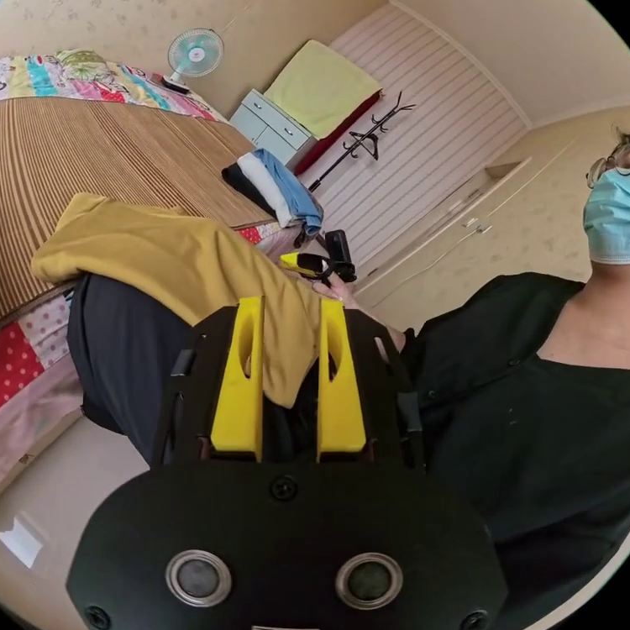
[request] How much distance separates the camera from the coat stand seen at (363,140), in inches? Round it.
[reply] That's 87 in.
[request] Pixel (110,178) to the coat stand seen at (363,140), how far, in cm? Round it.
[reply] Approximately 266 cm.
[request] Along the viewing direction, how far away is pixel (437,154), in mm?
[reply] Roughly 2205 mm.
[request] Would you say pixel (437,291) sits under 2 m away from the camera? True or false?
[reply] true
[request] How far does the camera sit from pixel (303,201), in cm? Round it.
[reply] Close to 92 cm.
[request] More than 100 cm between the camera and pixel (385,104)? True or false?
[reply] true
